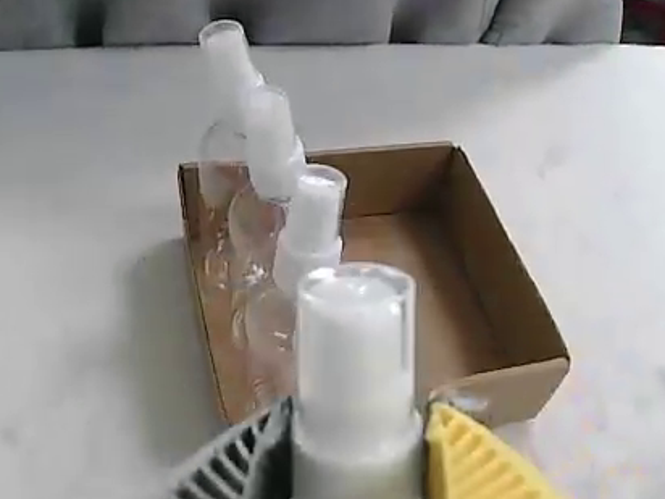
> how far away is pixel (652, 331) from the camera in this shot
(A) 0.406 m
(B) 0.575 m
A
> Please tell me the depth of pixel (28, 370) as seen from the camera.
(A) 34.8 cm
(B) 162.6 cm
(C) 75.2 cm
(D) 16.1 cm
A
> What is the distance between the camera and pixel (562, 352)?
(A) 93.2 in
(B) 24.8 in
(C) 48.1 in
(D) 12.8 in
D
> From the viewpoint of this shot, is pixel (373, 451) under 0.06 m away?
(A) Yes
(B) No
B
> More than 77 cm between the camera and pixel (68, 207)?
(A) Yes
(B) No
B
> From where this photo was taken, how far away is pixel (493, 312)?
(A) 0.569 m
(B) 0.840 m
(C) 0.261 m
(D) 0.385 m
D
